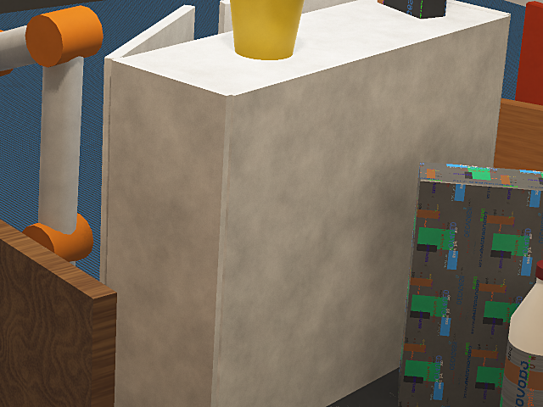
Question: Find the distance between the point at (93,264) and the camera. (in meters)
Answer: 4.33 meters

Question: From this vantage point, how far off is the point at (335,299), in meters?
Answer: 1.77 meters

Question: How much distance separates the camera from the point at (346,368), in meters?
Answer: 1.83 meters

